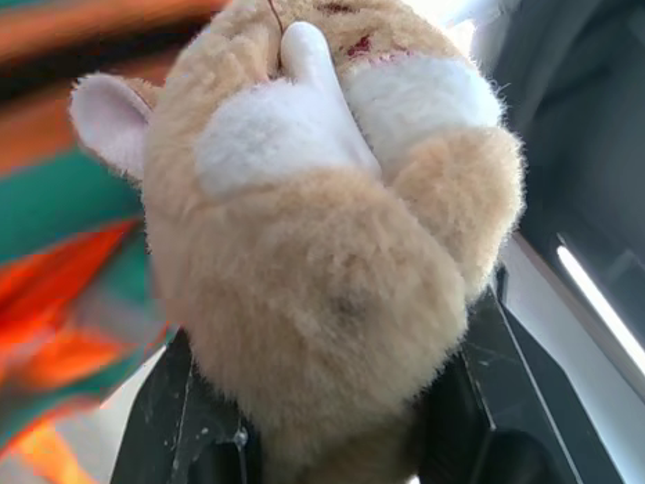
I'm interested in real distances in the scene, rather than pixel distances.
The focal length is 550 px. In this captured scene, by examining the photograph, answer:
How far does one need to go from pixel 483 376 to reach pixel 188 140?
4.4 centimetres

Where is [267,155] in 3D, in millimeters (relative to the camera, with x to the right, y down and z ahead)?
(-6, -10, 61)

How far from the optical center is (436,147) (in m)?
0.066

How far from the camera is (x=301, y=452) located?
0.064m

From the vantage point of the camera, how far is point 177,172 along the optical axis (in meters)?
0.065

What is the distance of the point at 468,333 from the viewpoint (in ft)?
0.213

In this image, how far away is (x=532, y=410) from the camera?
6.0cm

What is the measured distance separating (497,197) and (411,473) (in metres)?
0.037

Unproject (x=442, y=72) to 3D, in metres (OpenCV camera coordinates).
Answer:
(0.016, -0.023, 0.075)

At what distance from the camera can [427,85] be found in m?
0.073

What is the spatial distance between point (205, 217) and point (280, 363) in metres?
0.018

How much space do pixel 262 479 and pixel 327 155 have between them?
0.129ft

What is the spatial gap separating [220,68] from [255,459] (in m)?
0.050

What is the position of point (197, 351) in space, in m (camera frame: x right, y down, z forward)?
(-0.015, 0.013, 0.065)

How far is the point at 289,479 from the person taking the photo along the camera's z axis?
2.60 inches

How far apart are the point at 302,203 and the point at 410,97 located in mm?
25

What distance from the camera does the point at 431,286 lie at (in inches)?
2.28

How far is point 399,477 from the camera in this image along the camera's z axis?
71mm
